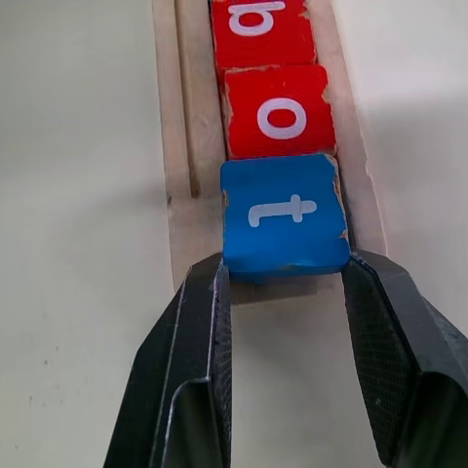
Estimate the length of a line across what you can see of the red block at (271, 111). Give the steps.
True size ≈ 3.1 cm
Opposite edges: (226, 114), (331, 109)
Apparent size = √((331 - 226)² + (114 - 109)²) = 105 px
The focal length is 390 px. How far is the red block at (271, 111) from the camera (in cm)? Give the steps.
Depth = focal length × true size / apparent size = 390 × 3.1 / 105 = 11.5 cm
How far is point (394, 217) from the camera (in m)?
0.12
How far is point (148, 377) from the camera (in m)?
0.06
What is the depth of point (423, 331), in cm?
6.4
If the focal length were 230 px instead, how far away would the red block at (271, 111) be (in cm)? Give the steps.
Depth = focal length × true size / apparent size = 230 × 3.1 / 105 = 6.8 cm
